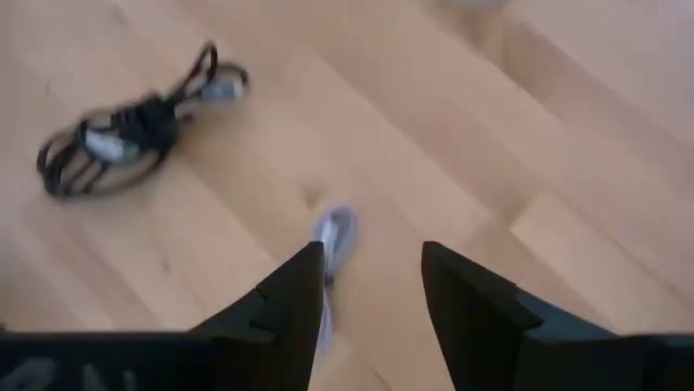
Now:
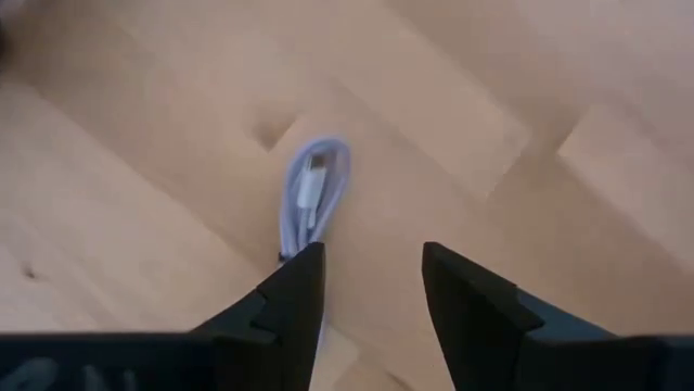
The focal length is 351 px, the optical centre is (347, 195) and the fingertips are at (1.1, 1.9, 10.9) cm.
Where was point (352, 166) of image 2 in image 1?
[359, 227]
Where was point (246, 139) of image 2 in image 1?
[296, 199]
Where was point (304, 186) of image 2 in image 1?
[325, 229]
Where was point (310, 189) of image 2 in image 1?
[329, 232]
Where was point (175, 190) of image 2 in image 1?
[252, 228]
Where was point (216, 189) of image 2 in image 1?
[275, 230]
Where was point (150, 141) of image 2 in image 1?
[243, 196]
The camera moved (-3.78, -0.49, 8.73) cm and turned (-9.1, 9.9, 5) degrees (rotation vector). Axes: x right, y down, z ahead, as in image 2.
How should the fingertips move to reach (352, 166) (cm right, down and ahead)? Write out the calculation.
Match in image 1: (359, 227)
Lens distortion: small
Without the rotation = (359, 227) rotated by (9.1, -9.9, -5) degrees = (298, 173)
Shift in x = 298 - 352 = -54 px
Pixels from centre = 298 - 347 = -49 px
Depth = (focal length · move right - pixels from centre · move ahead) / shift = (351 · (-3.78) - (-49) · 8.73) / (-54) = (-1326.78 - (-427.77)) / (-54) = -899.01 / (-54) = 16.6 cm
Right of the camera = (x - centre x) · depth / focal length = (352 - 347) · 16.6 / 351 = 0.2 cm
Down from the camera = (y - centre y) · depth / focal length = (166 - 195) · 16.6 / 351 = -1.4 cm
Offset = (right, down, depth) - fingertips = (0.2, -1.4, 16.6) - (1.1, 1.9, 10.9) = (-0.9, -3.3, 5.7) cm
Between the fingers? no
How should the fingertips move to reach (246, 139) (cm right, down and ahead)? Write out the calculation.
Match in image 1: (296, 199)
Lens distortion: small
Without the rotation = (296, 199) rotated by (9.1, -9.9, -5) degrees = (229, 149)
Shift in x = 229 - 246 = -17 px
Pixels from centre = 229 - 347 = -118 px
Depth = (focal length · move right - pixels from centre · move ahead) / shift = (351 · (-3.78) - (-118) · 8.73) / (-17) = (-1326.78 - (-1030.14)) / (-17) = -296.64 / (-17) = 17.4 cm
Right of the camera = (x - centre x) · depth / focal length = (246 - 347) · 17.4 / 351 = -5.0 cm
Down from the camera = (y - centre y) · depth / focal length = (139 - 195) · 17.4 / 351 = -2.8 cm
Offset = (right, down, depth) - fingertips = (-5.0, -2.8, 17.4) - (1.1, 1.9, 10.9) = (-6.1, -4.7, 6.5) cm
Between the fingers? no
